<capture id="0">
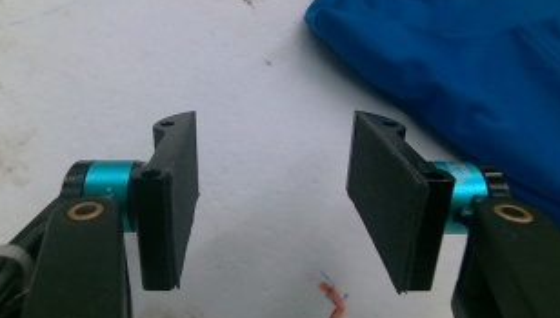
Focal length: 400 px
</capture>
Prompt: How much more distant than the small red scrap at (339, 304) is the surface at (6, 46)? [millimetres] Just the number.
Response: 23

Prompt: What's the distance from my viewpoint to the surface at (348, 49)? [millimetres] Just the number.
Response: 154

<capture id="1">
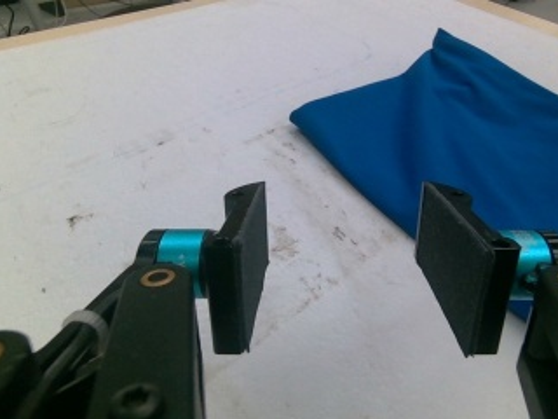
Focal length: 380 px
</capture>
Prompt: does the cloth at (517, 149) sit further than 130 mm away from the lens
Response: Yes

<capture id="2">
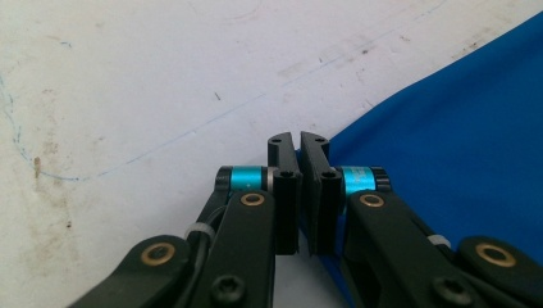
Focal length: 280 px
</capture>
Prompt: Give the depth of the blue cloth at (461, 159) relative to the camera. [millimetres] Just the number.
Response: 126

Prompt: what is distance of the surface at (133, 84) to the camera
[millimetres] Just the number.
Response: 149

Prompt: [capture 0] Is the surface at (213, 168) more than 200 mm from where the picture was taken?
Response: No

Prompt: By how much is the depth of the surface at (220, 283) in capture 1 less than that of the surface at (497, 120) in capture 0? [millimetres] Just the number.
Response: 62

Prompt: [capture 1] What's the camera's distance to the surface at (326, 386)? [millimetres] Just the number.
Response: 153

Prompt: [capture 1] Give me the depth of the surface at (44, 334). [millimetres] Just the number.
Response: 172

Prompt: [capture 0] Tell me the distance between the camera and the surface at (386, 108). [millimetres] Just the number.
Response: 163

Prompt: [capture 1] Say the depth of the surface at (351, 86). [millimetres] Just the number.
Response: 317

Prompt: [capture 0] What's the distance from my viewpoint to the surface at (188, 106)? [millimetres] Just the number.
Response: 141

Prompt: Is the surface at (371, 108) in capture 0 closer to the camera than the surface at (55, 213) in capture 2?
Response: No

